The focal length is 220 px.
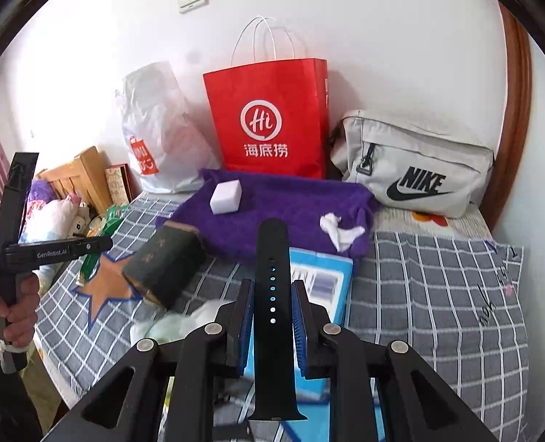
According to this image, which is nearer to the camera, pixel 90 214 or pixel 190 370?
pixel 190 370

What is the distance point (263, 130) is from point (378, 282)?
342 millimetres

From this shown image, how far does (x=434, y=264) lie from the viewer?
0.288m

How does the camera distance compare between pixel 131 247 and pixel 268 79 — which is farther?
pixel 131 247

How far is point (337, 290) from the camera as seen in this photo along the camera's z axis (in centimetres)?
22.0

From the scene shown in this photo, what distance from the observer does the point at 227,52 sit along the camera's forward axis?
0.424 m

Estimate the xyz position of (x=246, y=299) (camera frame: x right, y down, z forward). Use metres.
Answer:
(-0.012, 0.035, 0.093)

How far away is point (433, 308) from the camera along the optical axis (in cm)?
22.8

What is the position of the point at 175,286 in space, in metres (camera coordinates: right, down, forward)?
(-0.139, 0.092, 0.289)

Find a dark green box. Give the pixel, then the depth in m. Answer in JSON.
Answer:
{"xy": [166, 261], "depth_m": 0.275}

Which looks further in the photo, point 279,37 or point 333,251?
point 279,37

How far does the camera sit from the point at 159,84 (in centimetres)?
34.7

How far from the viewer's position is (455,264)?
0.908 feet

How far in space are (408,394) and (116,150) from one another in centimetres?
105.2

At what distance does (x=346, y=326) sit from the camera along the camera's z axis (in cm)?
23.6

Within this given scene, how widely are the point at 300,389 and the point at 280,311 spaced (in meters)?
0.112

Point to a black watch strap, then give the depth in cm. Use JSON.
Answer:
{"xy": [272, 308], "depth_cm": 10.4}

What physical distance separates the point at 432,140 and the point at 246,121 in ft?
1.192

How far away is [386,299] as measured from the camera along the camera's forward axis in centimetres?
25.8

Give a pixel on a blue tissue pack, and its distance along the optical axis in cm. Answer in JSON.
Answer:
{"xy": [322, 283], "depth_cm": 22.8}
